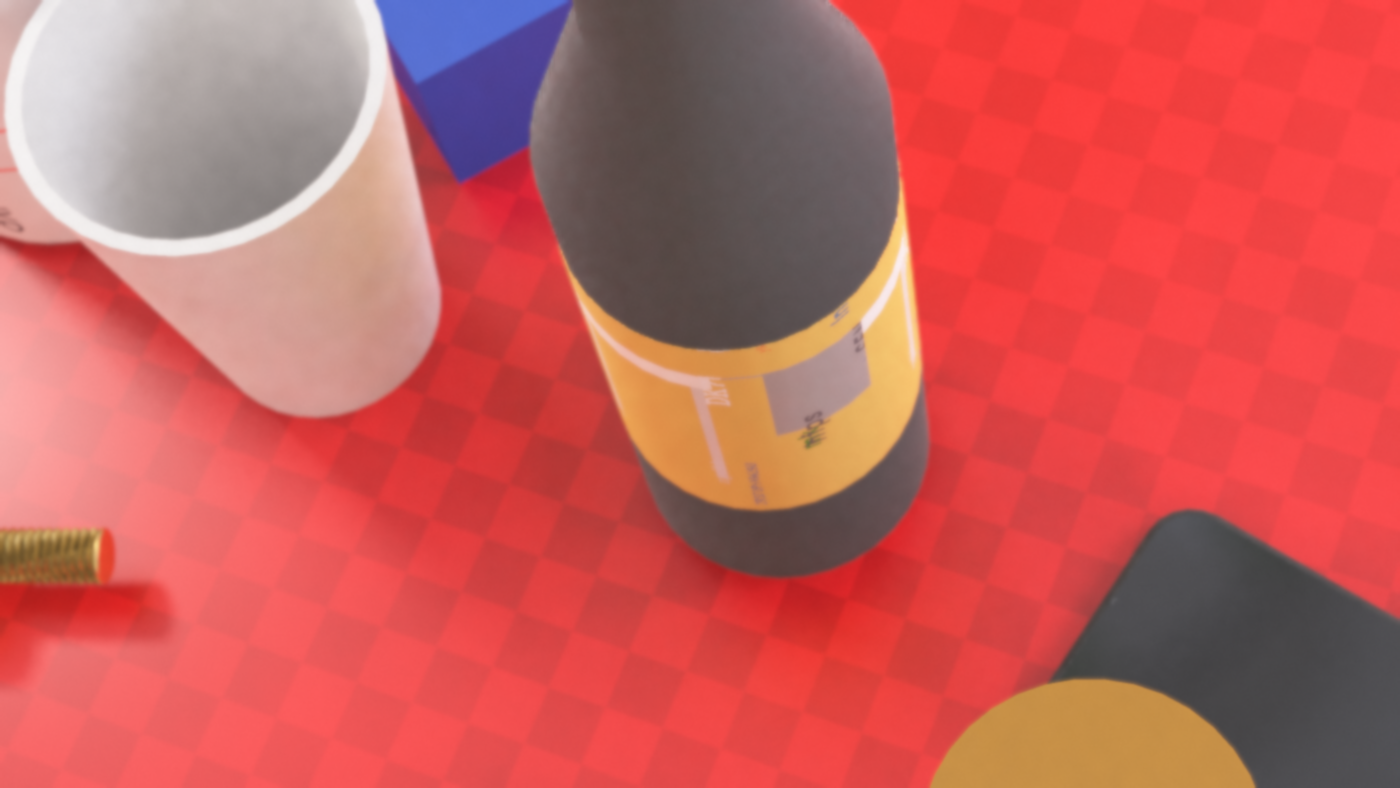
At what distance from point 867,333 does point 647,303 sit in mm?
49

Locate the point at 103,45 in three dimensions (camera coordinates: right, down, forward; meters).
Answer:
(-0.116, -0.068, 0.544)

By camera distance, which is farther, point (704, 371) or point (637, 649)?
point (637, 649)

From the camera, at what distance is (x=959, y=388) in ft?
1.923

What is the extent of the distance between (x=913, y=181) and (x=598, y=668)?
0.127 meters

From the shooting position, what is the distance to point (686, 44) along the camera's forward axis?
15.97 inches

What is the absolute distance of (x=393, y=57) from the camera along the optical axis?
1.972 feet

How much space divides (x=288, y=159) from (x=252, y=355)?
0.057 m

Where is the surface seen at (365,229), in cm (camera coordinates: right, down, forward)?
(-6.3, -3.1, 53.2)

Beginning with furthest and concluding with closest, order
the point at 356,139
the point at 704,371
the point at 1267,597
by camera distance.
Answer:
the point at 1267,597 → the point at 356,139 → the point at 704,371

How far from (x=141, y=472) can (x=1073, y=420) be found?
19.8 cm

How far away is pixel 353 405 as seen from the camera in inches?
23.53

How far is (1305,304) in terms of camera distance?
0.584 m

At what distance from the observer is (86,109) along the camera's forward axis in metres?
0.546

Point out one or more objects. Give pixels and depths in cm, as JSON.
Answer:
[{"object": "cup", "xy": [227, 158], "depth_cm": 59.1}]

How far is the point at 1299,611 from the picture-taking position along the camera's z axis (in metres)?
0.550

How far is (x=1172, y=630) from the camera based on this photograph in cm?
55.2

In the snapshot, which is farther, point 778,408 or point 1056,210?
point 1056,210
